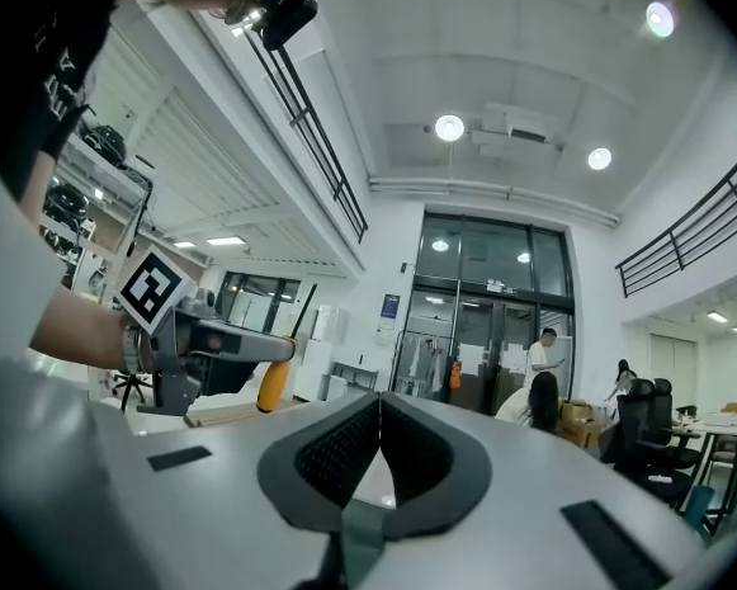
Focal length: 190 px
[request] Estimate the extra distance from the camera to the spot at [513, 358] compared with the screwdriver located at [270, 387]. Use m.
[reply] 2.60 m
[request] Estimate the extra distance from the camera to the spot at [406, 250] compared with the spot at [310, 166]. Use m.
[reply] 1.91 m
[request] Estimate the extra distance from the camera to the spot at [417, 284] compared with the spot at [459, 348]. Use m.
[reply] 0.57 m
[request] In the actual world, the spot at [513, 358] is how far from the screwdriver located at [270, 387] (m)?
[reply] 3.89 m
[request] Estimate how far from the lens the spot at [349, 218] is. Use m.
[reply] 3.48 m
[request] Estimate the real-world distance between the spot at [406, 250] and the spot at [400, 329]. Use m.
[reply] 1.59 m
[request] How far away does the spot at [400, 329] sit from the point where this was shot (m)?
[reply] 3.29 m
